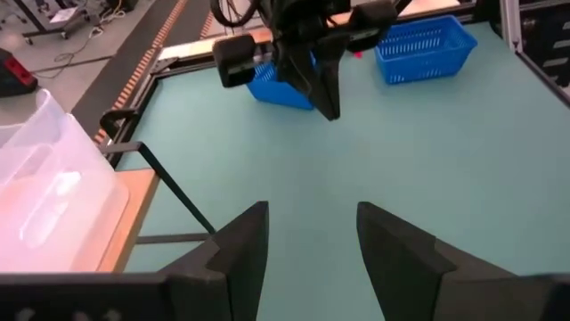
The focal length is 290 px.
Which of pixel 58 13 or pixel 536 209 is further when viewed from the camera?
pixel 58 13

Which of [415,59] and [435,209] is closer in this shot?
[435,209]

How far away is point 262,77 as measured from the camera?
1.941 ft

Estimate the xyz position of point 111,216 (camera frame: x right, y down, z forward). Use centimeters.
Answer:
(-15.3, 4.6, 24.9)

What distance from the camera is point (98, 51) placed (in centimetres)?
289.1

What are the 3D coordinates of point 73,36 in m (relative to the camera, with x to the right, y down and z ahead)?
(-2.479, -1.473, 3.304)

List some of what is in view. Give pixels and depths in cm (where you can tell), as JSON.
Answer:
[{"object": "green tabletop", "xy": [427, 152], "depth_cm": 42.3}, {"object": "light-brown shelf", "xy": [125, 222], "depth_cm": 25.0}, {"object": "clear basket", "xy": [44, 182]}]

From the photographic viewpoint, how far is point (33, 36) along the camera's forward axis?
3438mm

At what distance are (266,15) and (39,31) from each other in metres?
4.358

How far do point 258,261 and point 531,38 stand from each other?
0.805 metres

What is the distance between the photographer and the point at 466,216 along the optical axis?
354 millimetres

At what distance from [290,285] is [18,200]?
0.264 meters

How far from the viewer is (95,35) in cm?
320.5

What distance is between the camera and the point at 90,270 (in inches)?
8.72

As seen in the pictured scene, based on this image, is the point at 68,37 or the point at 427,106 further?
the point at 68,37

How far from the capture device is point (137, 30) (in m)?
3.053

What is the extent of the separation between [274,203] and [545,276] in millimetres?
381

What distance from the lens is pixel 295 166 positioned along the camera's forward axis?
0.451 m
